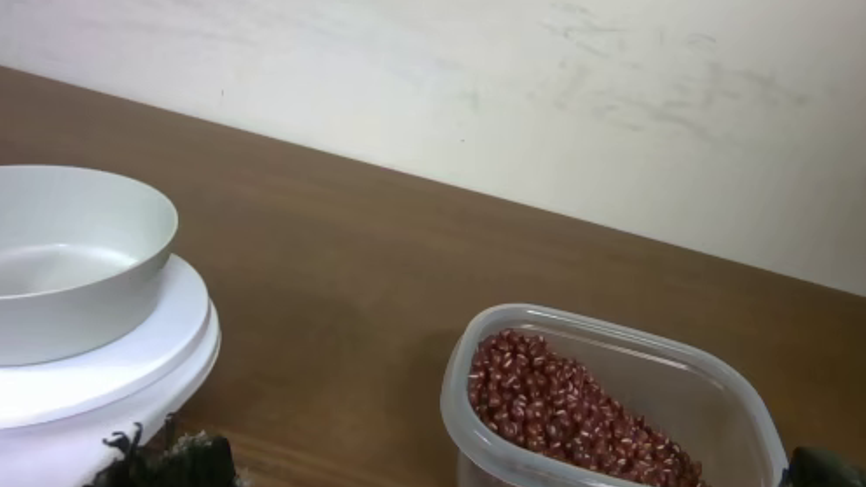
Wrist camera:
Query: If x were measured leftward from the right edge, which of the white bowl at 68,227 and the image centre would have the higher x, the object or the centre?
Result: The object
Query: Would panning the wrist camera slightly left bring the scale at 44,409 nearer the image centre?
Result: Yes
